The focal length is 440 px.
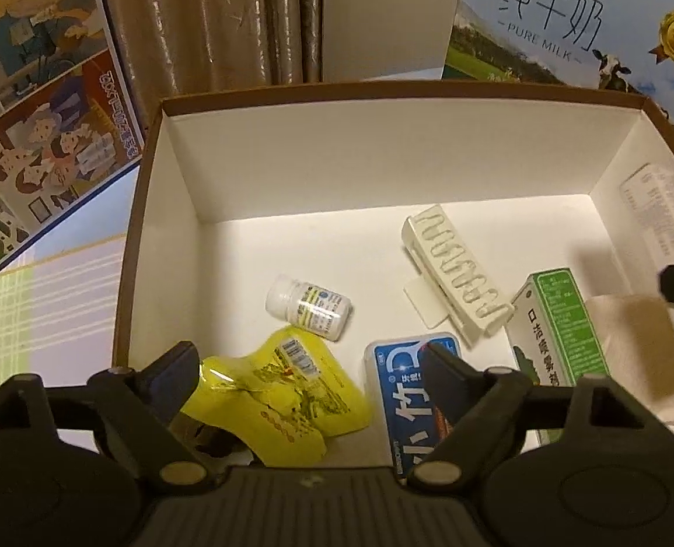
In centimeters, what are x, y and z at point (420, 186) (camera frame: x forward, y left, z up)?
(31.0, -6.1, 6.3)

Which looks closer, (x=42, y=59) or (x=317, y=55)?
(x=42, y=59)

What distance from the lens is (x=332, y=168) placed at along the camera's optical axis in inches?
11.01

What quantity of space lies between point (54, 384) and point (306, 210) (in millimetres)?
220

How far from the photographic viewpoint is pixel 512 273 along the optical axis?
12.00 inches

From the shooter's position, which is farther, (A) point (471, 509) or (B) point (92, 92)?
(B) point (92, 92)

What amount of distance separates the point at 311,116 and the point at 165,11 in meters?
1.080

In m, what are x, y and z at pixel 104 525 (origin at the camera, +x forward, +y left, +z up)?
(0.046, 0.031, -0.035)

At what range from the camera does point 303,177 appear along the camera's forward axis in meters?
0.284

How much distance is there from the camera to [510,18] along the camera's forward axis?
318 millimetres

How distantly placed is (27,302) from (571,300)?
37.3 centimetres

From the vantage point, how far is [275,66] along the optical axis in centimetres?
123.2

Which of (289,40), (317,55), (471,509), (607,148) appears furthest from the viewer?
(317,55)

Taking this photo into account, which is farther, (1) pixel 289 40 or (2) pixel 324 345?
(1) pixel 289 40

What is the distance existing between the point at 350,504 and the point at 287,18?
125.4 centimetres

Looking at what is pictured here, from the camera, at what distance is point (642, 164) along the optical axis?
0.879ft

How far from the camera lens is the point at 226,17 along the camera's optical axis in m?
1.080

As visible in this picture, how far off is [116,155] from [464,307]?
0.934ft

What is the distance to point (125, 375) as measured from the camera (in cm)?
9.8

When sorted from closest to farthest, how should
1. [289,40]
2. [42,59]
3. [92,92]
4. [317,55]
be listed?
1. [42,59]
2. [92,92]
3. [289,40]
4. [317,55]

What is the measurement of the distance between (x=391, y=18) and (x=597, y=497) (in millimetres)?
930

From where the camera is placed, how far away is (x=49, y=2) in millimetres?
181

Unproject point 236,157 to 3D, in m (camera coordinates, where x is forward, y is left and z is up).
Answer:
(0.259, 0.063, 0.072)
